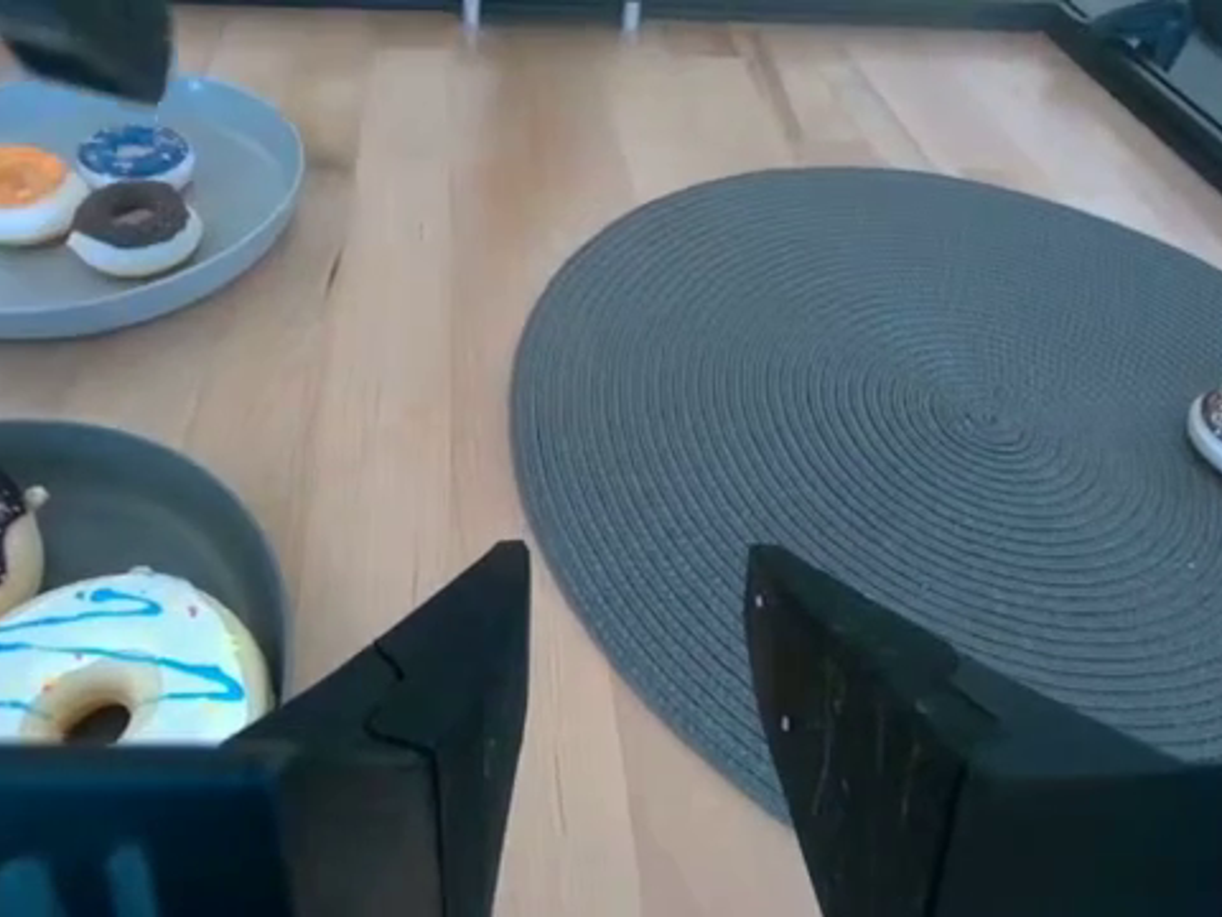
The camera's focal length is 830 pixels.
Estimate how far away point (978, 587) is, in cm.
27.0
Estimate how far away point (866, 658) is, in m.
0.074
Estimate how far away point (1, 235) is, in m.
0.341
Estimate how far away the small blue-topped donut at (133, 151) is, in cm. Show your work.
Physical size ≈ 5.1 cm
Edge pixels: (77, 156), (194, 156)
Apparent size = 194 − 77 = 117 px
Depth = focal length × physical size ÷ apparent size = 830 × 5.1 ÷ 117 = 36.2 cm
